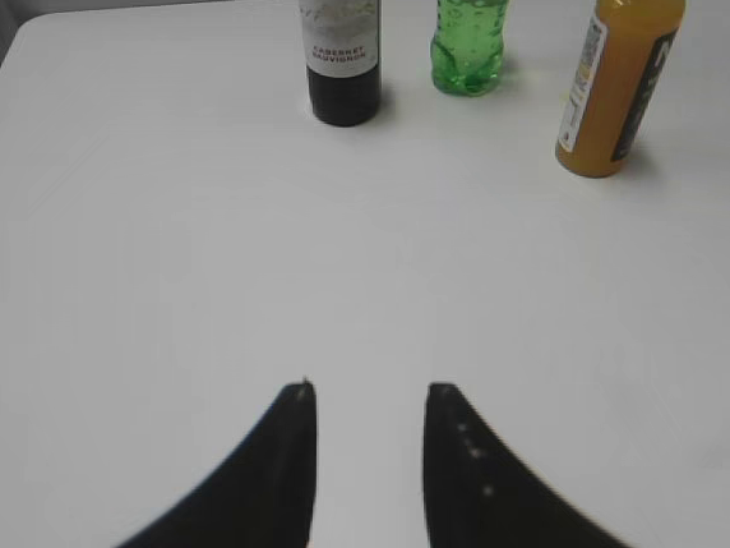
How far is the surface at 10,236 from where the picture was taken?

~47.9 cm

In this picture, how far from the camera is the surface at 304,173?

~50.6 cm

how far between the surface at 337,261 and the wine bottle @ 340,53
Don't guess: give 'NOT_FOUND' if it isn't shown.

~17.0 cm

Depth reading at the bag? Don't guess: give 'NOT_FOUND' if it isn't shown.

NOT_FOUND

